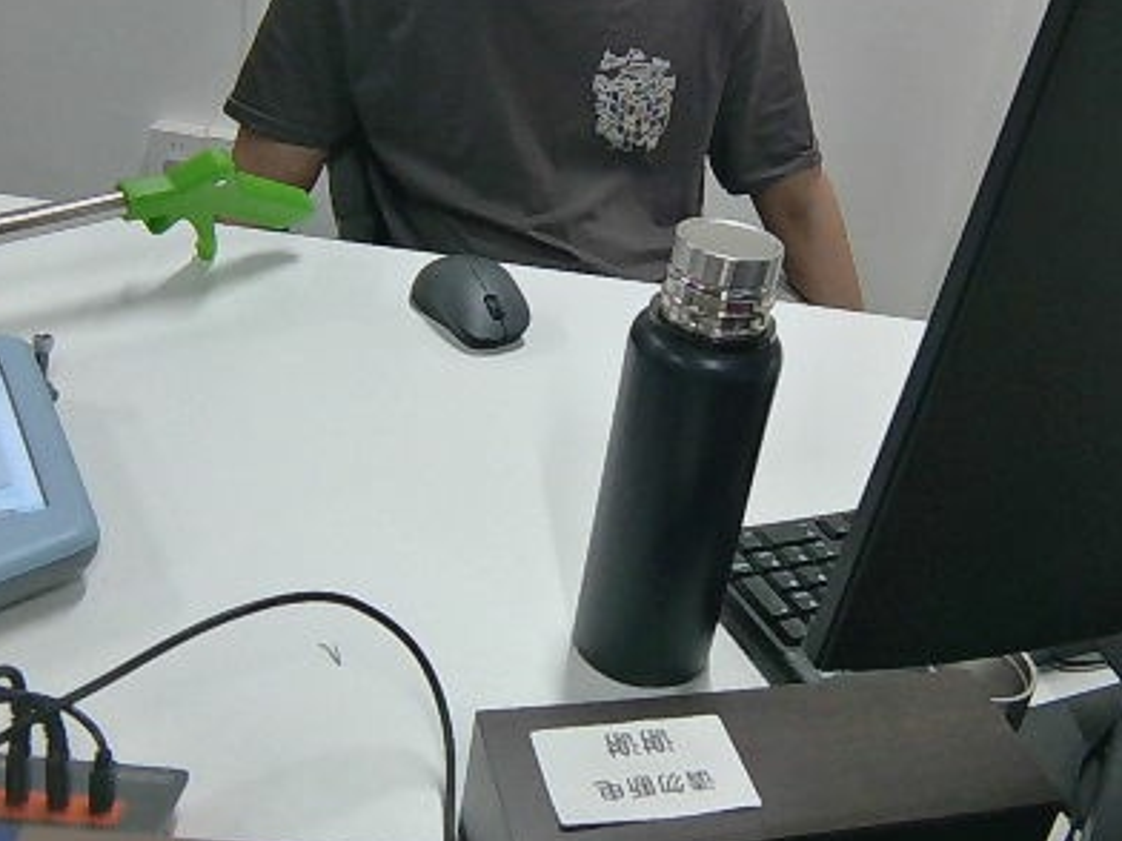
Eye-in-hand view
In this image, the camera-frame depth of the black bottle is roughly 22 in.
